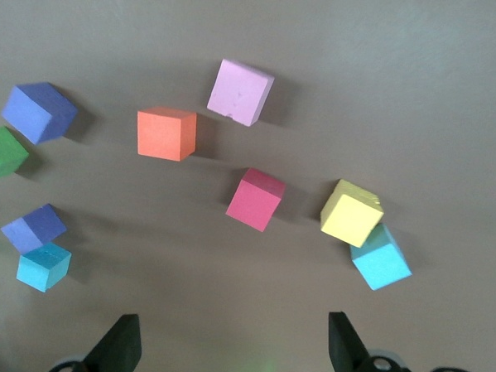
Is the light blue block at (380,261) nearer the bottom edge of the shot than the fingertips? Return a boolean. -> false
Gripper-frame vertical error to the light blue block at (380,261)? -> down by 5.6 centimetres
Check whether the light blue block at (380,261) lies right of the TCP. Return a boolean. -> true
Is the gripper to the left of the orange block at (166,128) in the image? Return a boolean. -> false
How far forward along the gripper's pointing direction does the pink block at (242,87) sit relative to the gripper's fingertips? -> ~24.4 centimetres
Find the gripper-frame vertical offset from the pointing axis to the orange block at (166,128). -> up by 12.3 centimetres
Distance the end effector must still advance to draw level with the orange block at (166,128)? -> ~27.7 centimetres
